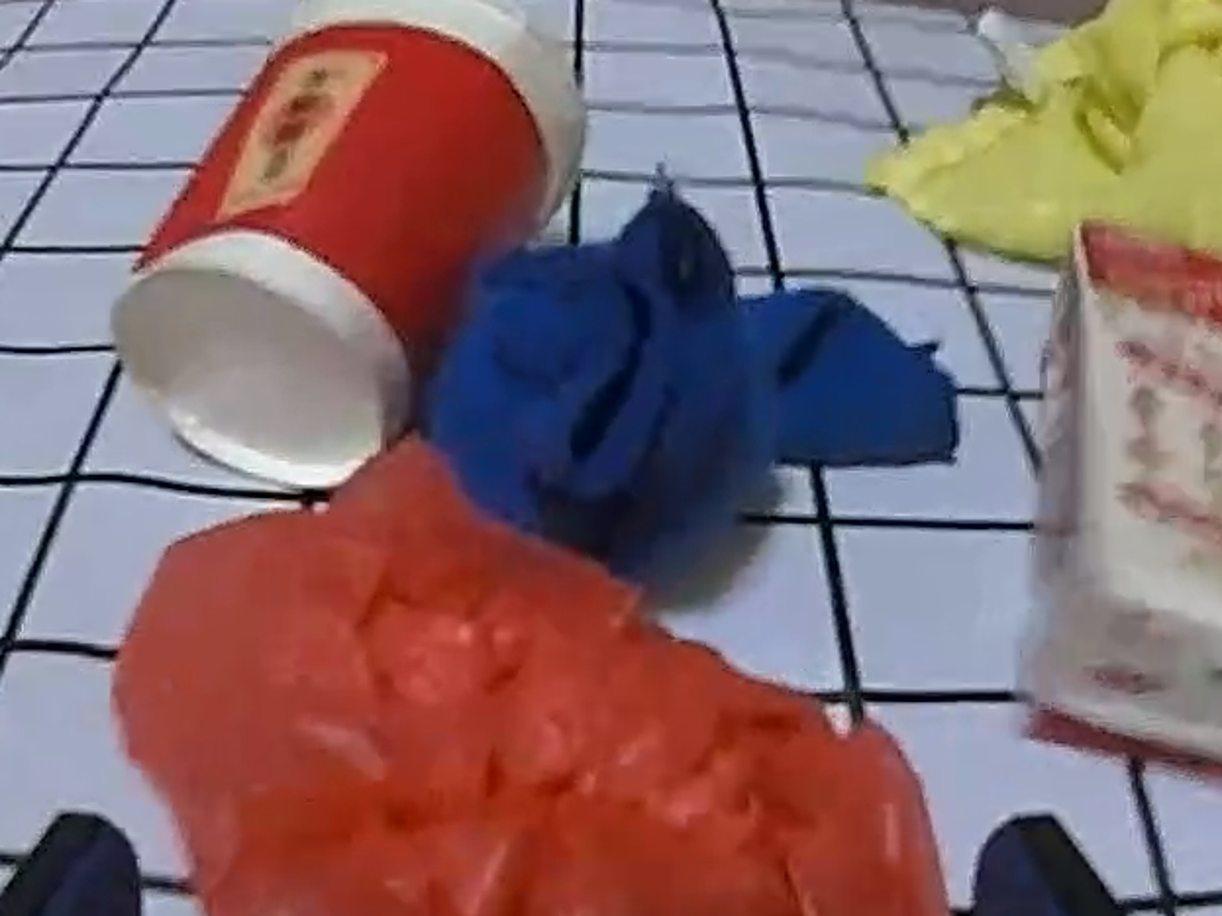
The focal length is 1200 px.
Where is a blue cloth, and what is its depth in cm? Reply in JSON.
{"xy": [607, 399], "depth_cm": 15.8}
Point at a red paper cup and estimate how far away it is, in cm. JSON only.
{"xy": [401, 142], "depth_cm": 19.1}
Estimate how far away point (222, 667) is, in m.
0.13
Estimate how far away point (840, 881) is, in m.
0.12
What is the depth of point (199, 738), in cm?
12.5
